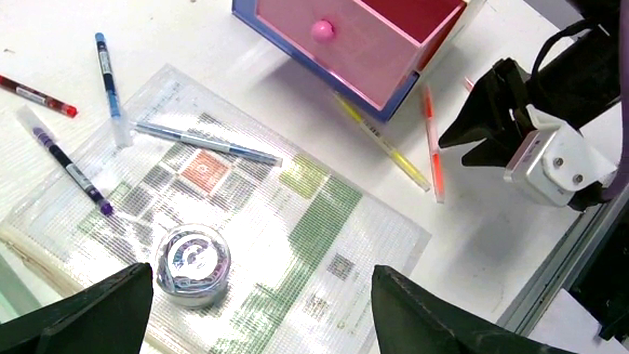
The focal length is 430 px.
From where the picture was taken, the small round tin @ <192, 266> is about 330 mm away.
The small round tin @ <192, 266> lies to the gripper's left.
